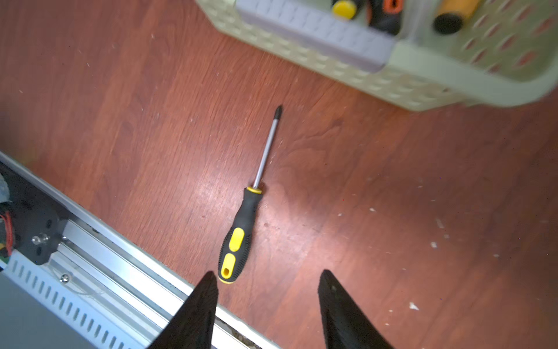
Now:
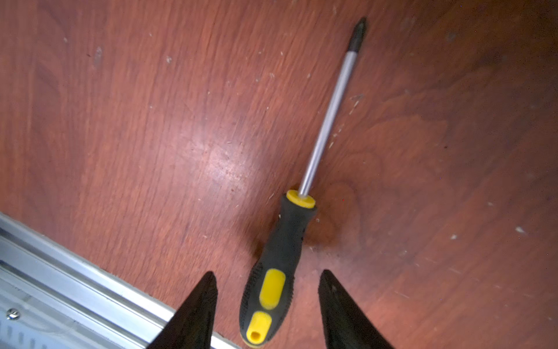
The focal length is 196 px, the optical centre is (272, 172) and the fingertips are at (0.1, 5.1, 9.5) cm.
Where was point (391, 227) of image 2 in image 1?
[306, 209]
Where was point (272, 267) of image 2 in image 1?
[237, 227]
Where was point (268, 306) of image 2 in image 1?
[233, 250]
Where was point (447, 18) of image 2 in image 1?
[316, 106]
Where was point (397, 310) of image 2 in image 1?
[317, 266]
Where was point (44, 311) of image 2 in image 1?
[87, 277]
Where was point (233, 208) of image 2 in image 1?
[219, 198]
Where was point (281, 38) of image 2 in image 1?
[245, 112]
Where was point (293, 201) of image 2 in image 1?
[250, 190]
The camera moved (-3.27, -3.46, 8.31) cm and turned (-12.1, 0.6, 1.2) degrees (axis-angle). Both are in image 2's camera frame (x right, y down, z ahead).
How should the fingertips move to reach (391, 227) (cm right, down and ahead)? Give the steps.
Match in image 1: (306, 209)
Lens distortion: small
Without the rotation = (306, 209) rotated by (12.1, -0.6, -1.2) degrees = (304, 166)
Disparity in x = 304 - 391 = -87 px
Pixels from centre = 304 - 272 = 32 px
Depth = (focal length * move right - pixels from centre * move ahead) / disparity = (196 * (-3.27) - 32 * 8.31) / (-87) = (-640.92 - 265.92) / (-87) = -906.84 / (-87) = 10.4 cm
Right of the camera: about 6.4 cm
Down from the camera: about 2.7 cm
From the fingertips = (right, down, depth) - fingertips = (6.4, 2.7, 10.4) - (0.1, 5.1, 9.5) = (6.3, -2.4, 0.9) cm
Would closing now pinch that exact spot? no
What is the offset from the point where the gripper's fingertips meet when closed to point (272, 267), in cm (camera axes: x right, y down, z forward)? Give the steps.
Match in image 1: (237, 227)
Lens distortion: small
Without the rotation = (237, 227) rotated by (12.1, -0.6, -1.2) degrees = (237, 185)
Disparity in y = 185 - 267 = -82 px
Pixels from centre = 185 - 172 = 13 px
Depth = (focal length * move down - pixels from centre * move ahead) / disparity = (196 * (-3.46) - 13 * 8.31) / (-82) = (-678.16 - 108.03) / (-82) = -786.19 / (-82) = 9.6 cm
Right of the camera: about 0.0 cm
Down from the camera: about 4.3 cm
From the fingertips = (right, down, depth) - fingertips = (0.0, 4.3, 9.6) - (0.1, 5.1, 9.5) = (-0.1, -0.8, 0.1) cm
Would closing now pinch that exact spot? yes
